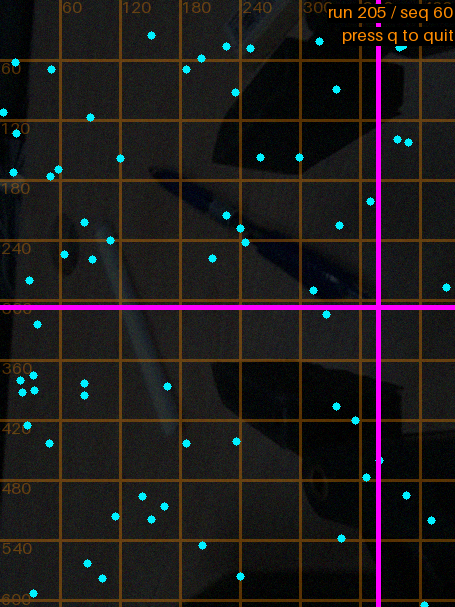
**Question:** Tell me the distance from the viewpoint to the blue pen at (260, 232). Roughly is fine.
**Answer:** Close to 19 cm.

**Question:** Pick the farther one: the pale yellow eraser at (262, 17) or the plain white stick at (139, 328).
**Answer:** The plain white stick is the more distant one.

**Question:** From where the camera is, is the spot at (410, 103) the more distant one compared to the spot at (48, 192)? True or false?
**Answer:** false

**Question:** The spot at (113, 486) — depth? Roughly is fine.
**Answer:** 31 cm from the camera.

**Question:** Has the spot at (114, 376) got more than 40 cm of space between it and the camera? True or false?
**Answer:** false

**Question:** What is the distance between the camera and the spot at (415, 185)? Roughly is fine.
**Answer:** That's 15 cm.

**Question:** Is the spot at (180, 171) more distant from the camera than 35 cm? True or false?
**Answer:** false

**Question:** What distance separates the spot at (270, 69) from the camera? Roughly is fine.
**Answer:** Roughly 7 cm from the viewpoint.

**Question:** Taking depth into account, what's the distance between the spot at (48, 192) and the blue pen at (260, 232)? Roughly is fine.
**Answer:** 23 cm

